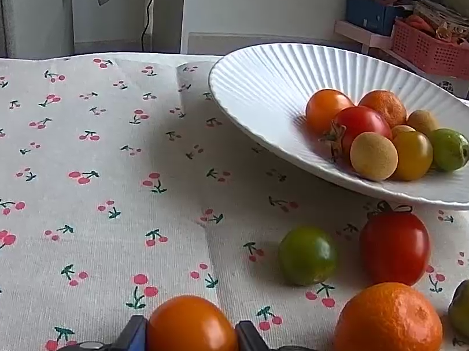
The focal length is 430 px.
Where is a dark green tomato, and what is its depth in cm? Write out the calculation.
Location: (307, 255)
Endpoints: (307, 226), (307, 286)
Apparent size = 286 - 226 = 60 px
Physical size ≈ 2.7 cm
Depth = focal length × physical size / apparent size = 430 × 2.7 / 60 = 19.4 cm
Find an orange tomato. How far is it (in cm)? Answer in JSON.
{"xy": [193, 340], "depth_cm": 13.2}
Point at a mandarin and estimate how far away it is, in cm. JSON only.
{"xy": [388, 324], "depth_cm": 13.8}
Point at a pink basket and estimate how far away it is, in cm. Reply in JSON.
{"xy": [439, 52], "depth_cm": 96.1}
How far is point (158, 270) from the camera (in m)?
0.192
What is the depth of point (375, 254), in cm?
18.6
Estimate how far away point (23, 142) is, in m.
0.264
